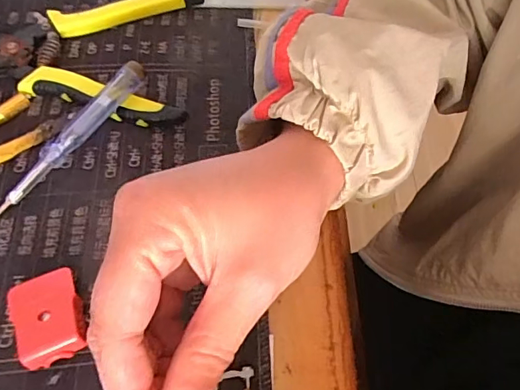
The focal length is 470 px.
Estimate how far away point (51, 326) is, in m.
0.22
